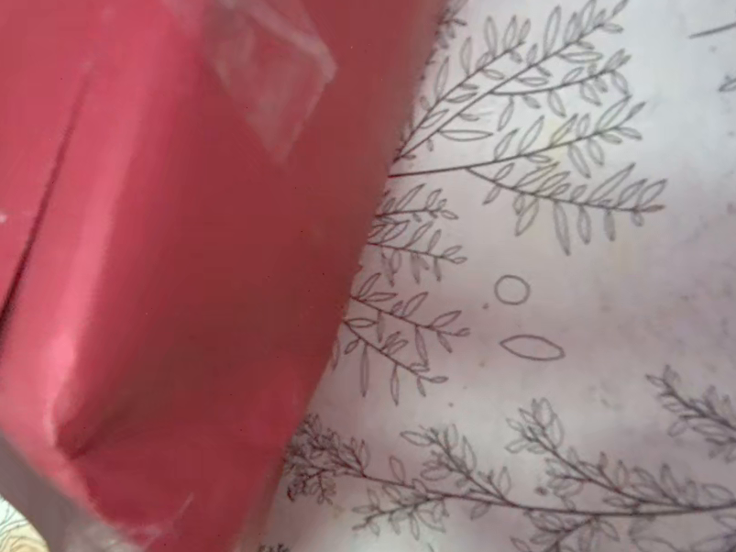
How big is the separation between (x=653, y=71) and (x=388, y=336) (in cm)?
7.0

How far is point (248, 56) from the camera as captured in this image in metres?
0.083

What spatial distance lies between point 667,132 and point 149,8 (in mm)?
96

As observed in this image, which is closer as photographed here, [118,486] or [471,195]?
[118,486]

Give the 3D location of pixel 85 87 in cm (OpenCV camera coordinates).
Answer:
(-3.6, -2.2, 7.4)

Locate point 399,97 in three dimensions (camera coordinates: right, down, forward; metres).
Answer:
(0.005, -0.035, 0.131)

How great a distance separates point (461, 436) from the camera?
13.1 cm

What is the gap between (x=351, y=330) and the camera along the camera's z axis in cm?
14.1

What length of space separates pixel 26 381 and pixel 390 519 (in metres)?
0.086

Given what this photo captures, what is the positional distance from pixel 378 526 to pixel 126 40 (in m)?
0.104

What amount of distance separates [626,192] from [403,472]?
68mm

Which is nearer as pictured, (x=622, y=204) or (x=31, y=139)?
(x=31, y=139)

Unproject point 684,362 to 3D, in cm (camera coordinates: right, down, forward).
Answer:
(5.5, 1.5, 11.9)

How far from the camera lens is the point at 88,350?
0.073m

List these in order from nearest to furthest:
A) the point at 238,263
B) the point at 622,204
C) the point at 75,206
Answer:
the point at 75,206, the point at 238,263, the point at 622,204

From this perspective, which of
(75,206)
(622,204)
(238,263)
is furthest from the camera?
(622,204)

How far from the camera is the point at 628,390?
122 mm

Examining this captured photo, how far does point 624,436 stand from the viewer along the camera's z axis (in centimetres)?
12.2

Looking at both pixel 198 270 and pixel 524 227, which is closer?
pixel 198 270

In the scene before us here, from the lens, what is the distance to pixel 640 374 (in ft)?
0.399

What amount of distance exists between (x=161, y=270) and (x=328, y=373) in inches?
2.71

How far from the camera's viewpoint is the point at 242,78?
8.3 cm

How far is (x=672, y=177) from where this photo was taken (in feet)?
0.402
